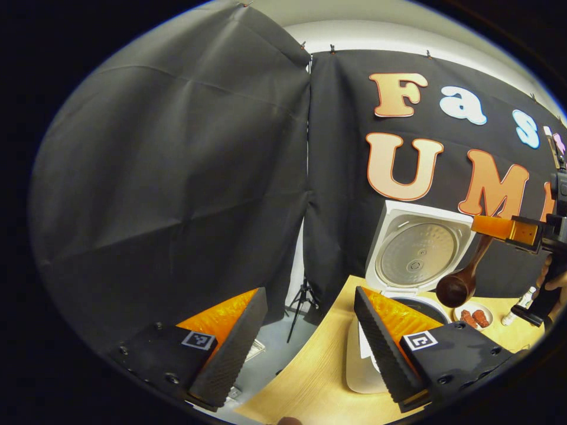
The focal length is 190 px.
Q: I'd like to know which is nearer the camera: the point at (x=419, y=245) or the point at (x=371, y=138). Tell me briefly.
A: The point at (x=419, y=245) is the nearer one.
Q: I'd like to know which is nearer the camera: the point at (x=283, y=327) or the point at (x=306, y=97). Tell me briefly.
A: The point at (x=306, y=97) is the nearer one.
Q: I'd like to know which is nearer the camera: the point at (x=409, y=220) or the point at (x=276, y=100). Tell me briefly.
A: The point at (x=409, y=220) is the nearer one.
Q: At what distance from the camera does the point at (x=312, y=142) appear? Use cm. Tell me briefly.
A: The point at (x=312, y=142) sits about 86.9 cm away.
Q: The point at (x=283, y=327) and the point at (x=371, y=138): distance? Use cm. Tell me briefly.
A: Looks like 141.2 cm.
